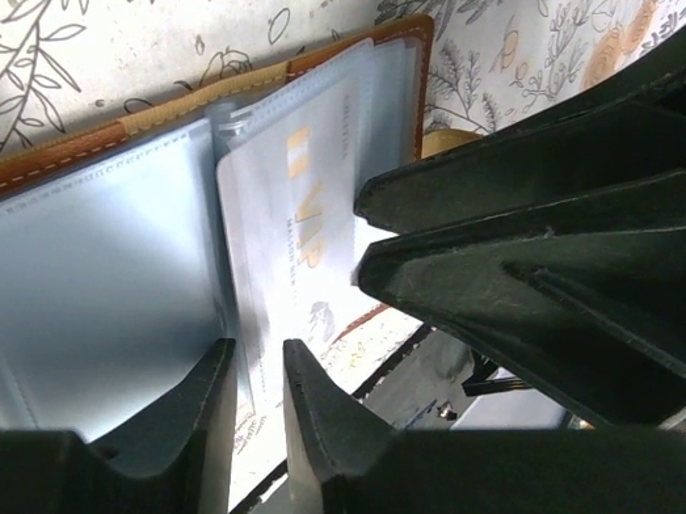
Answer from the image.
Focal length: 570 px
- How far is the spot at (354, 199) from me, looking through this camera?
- Roughly 16.8 cm.
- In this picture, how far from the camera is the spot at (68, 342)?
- Roughly 10.7 cm.
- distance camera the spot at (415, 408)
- Roughly 30.5 cm.
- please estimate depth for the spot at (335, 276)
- Roughly 17.6 cm.
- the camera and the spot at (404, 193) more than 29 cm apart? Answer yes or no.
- No.
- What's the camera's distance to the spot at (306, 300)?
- Roughly 16.9 cm.
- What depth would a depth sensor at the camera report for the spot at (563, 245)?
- Roughly 13.1 cm.
